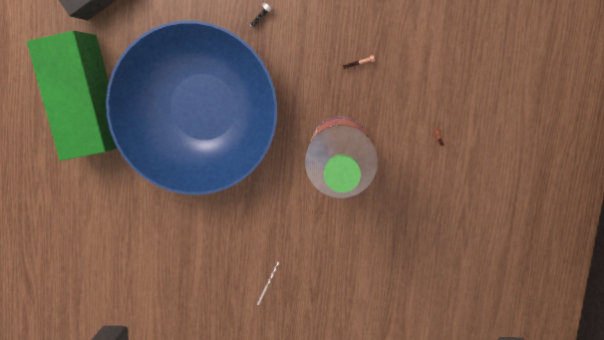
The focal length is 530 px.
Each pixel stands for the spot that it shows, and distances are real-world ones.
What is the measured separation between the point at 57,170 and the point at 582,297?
26.34 inches

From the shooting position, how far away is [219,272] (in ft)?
2.222

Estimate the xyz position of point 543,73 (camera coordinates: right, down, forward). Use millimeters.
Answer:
(277, -111, 613)

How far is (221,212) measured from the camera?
66.4 centimetres

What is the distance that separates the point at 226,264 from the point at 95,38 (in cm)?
31.6

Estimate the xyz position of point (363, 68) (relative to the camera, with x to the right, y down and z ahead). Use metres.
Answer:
(0.072, -0.119, 0.624)

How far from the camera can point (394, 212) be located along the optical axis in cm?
65.1

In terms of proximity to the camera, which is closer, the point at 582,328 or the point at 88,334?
the point at 88,334

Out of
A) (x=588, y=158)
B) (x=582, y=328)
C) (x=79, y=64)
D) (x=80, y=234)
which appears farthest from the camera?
(x=582, y=328)

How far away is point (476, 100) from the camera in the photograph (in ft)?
2.043

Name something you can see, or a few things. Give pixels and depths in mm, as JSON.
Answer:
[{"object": "bolt", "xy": [361, 62], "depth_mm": 615}, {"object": "block", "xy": [73, 92], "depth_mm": 589}, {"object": "bowl", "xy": [191, 107], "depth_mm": 640}, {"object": "bottle", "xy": [341, 165], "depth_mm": 434}]

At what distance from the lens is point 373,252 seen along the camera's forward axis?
66.1 cm

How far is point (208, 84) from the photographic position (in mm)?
634

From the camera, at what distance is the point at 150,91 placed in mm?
628

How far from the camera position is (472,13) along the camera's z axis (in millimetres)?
607

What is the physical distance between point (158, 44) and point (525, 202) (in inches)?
18.35

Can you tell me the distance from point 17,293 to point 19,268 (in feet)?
0.115
